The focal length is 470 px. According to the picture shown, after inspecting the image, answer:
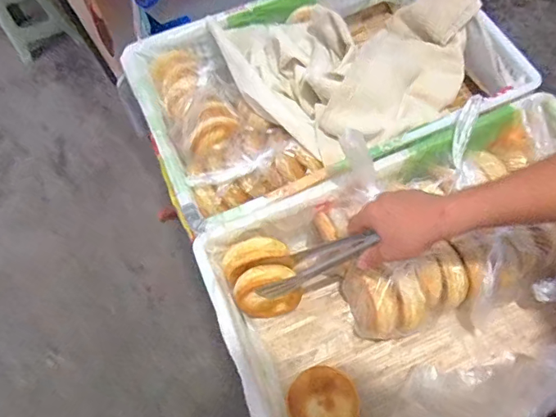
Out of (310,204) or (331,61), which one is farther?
(331,61)

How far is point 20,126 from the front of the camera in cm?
229.6

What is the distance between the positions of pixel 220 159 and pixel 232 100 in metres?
0.12

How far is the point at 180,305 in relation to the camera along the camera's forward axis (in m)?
1.66

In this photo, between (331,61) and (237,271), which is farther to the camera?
(331,61)

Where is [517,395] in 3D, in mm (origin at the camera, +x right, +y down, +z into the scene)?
(290, 226, 518)

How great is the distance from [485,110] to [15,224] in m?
1.84

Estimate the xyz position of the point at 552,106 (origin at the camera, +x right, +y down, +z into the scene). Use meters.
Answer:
(0.421, -0.156, 0.696)

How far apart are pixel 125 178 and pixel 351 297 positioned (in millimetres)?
1494

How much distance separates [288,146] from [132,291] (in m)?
1.16

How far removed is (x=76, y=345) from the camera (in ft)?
5.51

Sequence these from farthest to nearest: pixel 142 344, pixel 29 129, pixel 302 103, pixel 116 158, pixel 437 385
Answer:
1. pixel 29 129
2. pixel 116 158
3. pixel 142 344
4. pixel 302 103
5. pixel 437 385

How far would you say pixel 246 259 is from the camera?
0.68 m

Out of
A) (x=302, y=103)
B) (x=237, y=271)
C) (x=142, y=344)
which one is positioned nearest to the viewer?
(x=237, y=271)

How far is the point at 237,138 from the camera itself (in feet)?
2.60

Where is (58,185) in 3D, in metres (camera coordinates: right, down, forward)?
(-0.853, -0.075, 2.051)

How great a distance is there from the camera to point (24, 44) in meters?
2.51

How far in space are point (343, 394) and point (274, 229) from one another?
0.865 ft

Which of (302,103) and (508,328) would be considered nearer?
(508,328)

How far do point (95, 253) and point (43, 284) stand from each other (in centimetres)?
21.1

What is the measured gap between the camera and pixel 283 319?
0.72m

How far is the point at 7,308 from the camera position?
5.939 feet

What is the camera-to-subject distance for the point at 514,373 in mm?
564
